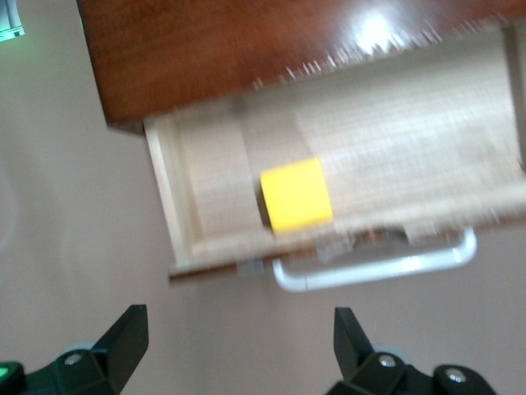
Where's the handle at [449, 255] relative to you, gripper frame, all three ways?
Right: 0.159m, then up: 0.004m, then forward: 0.088m

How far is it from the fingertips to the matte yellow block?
0.113m

